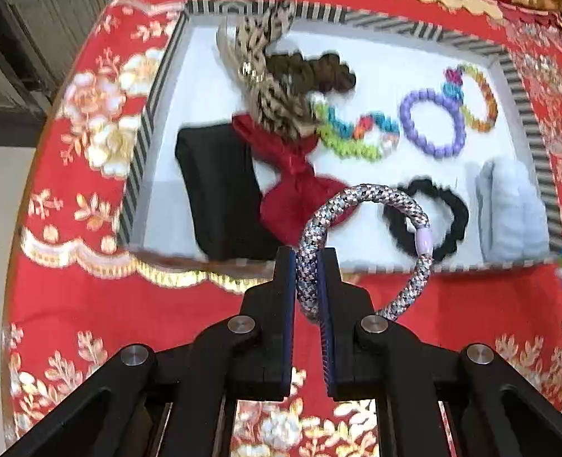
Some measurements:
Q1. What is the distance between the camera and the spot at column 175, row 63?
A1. 10 inches or so.

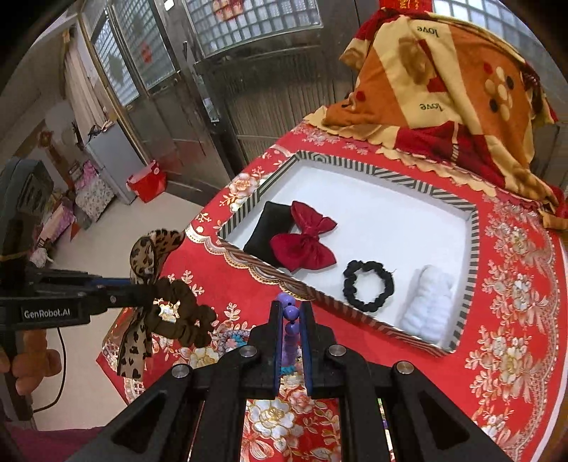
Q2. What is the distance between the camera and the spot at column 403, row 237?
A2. 11 inches or so.

